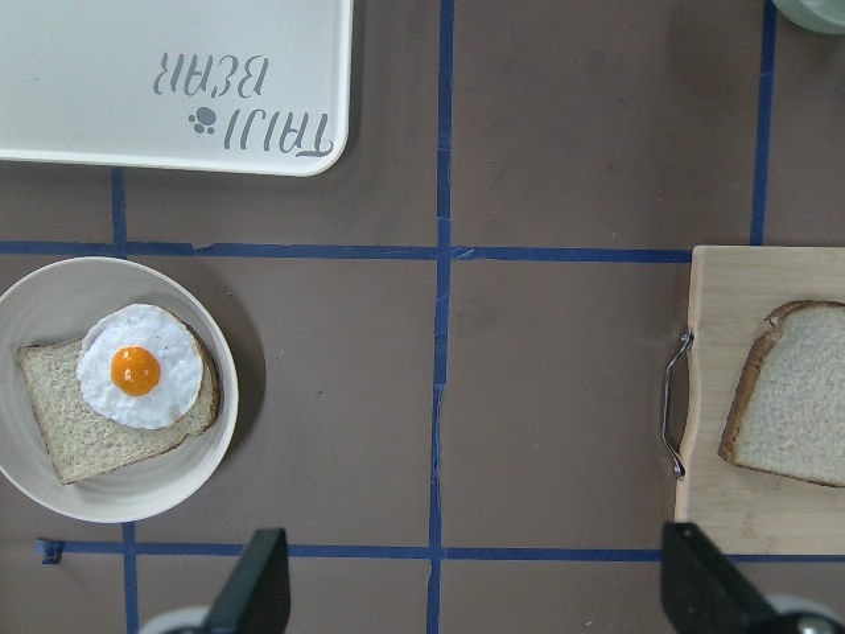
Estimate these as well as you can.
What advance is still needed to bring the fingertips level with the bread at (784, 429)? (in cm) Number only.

30.2

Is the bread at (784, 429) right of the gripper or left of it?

right

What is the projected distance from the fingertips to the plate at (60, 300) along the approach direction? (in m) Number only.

0.299

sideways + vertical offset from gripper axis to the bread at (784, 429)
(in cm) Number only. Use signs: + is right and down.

(26.1, 6.2)

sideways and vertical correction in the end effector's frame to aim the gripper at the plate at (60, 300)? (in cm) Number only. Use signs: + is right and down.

(-28.4, -3.7)

